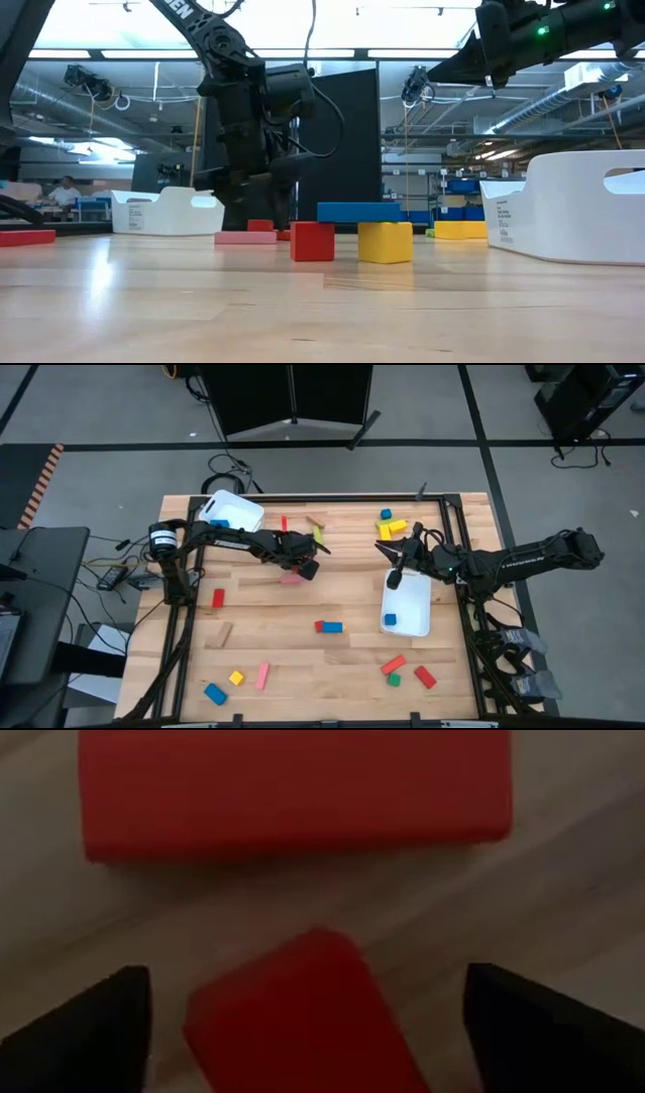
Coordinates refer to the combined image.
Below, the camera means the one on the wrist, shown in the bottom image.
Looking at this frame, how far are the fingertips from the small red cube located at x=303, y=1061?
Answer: Approximately 15mm
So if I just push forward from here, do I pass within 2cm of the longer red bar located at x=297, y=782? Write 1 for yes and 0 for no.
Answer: 0
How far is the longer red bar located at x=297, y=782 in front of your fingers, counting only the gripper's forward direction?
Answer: Approximately 11mm
